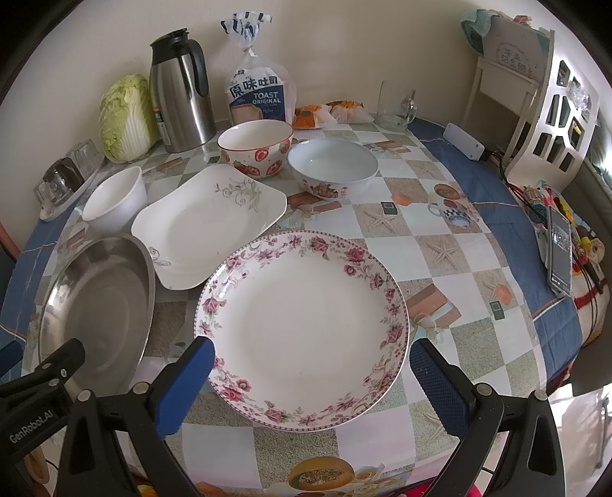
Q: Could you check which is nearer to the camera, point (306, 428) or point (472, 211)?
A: Point (306, 428)
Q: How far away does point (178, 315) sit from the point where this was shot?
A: Approximately 209 millimetres
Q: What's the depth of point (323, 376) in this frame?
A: Approximately 180 millimetres
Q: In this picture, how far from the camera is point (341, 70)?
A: Approximately 426 millimetres
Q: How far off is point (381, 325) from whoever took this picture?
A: Approximately 198 millimetres
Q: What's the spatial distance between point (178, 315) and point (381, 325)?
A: Approximately 198 millimetres
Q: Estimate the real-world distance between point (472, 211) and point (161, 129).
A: Approximately 610 millimetres
